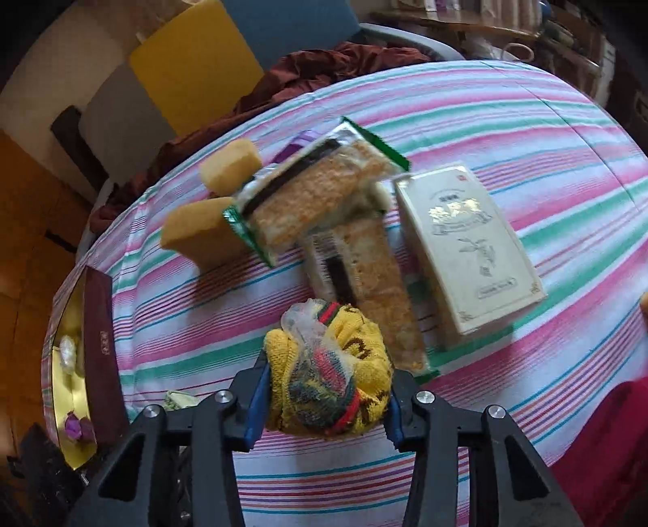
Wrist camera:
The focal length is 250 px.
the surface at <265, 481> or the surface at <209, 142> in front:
the surface at <265, 481>
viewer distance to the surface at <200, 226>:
16.6 centimetres
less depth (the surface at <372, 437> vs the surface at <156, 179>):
the surface at <372, 437>
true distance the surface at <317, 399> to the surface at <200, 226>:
14.9 centimetres
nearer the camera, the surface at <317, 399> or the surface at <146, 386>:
the surface at <317, 399>
